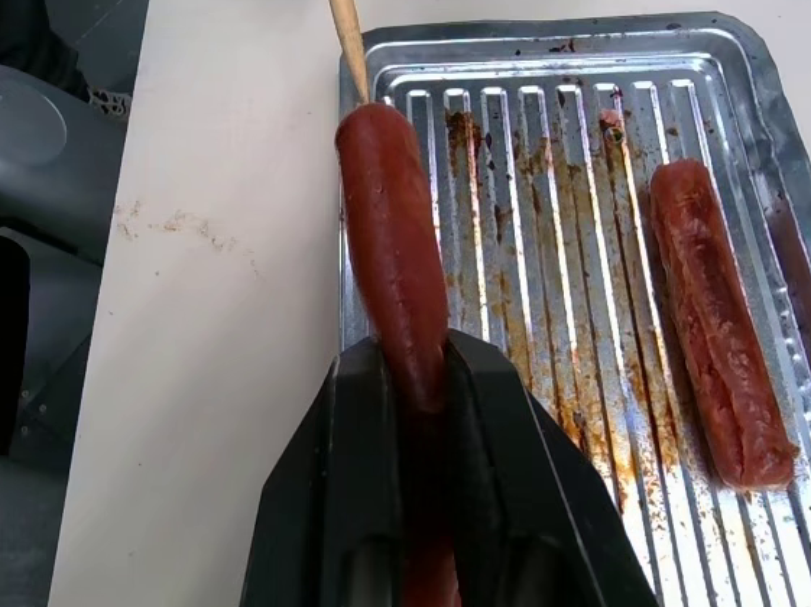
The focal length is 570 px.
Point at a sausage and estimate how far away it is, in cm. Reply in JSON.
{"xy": [751, 448], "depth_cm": 14.5}
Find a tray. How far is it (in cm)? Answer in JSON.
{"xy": [539, 188], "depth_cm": 18.4}
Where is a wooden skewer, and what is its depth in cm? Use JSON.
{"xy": [353, 38], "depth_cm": 13.4}
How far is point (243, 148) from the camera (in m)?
0.198
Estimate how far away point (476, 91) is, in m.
0.194
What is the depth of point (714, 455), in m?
0.151
